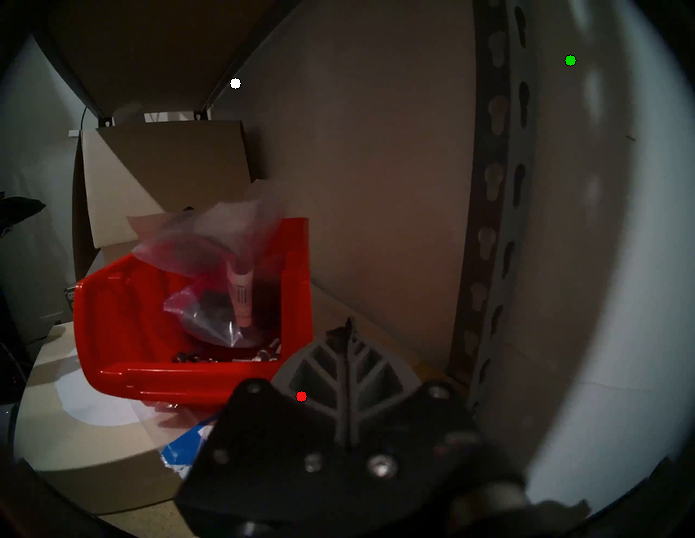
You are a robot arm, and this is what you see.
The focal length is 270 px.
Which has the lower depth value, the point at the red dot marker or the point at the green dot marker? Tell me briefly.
Going with the point at the red dot marker.
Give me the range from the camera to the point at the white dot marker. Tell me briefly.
Somewhere near 0.476 meters.
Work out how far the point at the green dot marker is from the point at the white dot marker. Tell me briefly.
About 0.560 meters, straight-line.
